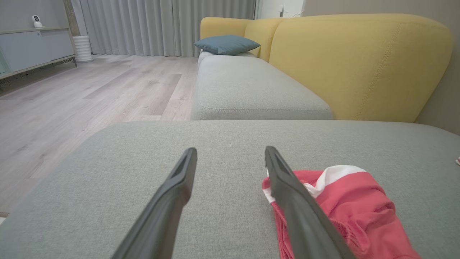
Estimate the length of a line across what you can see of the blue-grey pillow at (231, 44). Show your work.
Physical span ≈ 64.3 cm
Opposite edges: (194, 44), (259, 44)
Span in the image = 259 - 194 = 65 px
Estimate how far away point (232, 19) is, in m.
2.519
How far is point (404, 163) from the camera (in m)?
0.326
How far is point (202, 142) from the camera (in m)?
0.365
